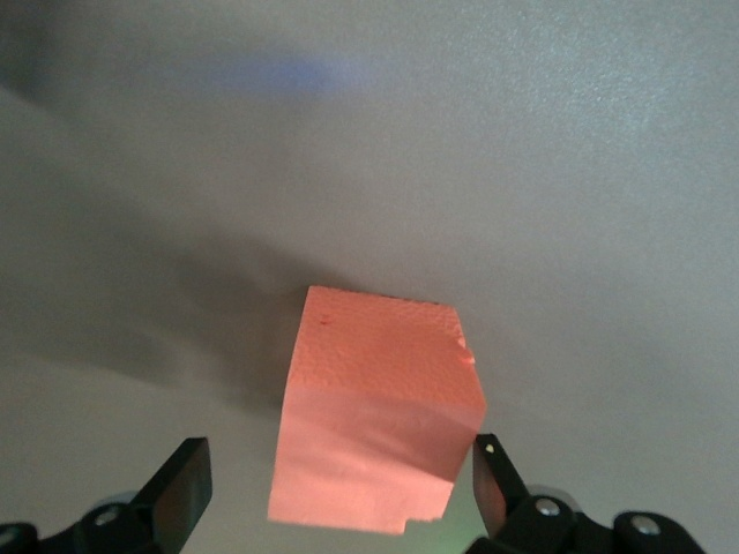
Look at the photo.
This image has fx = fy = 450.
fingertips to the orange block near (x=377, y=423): 39mm
